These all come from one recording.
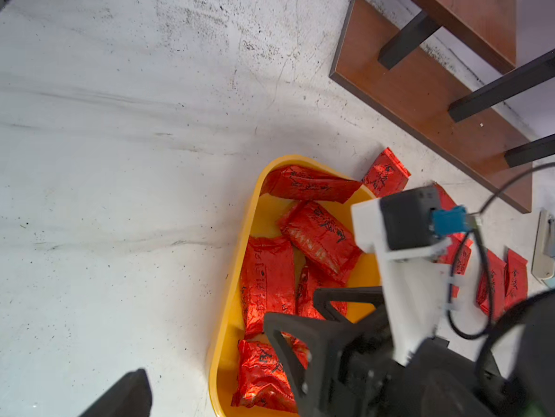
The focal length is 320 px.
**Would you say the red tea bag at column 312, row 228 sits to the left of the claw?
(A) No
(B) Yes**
(A) No

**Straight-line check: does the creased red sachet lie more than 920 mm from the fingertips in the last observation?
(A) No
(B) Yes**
(A) No

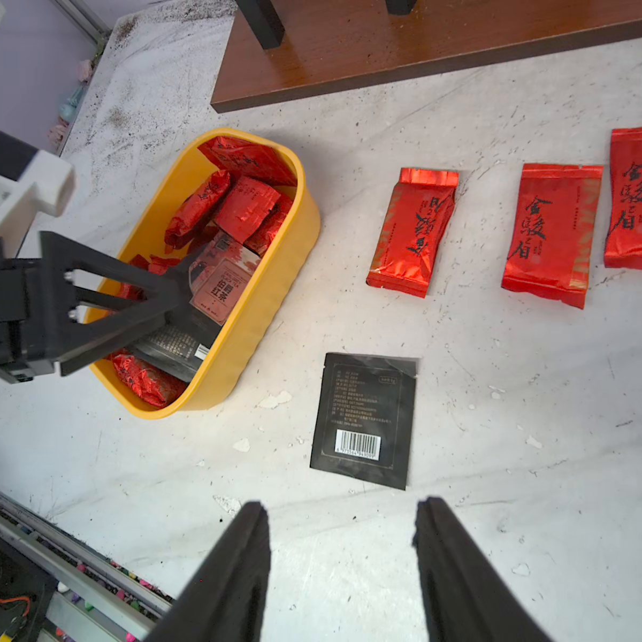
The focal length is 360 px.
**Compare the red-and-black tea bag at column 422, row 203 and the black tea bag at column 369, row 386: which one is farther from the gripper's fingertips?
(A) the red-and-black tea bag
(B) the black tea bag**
(A) the red-and-black tea bag

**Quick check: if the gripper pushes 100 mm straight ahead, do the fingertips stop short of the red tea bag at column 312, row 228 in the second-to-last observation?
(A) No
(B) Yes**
(B) Yes

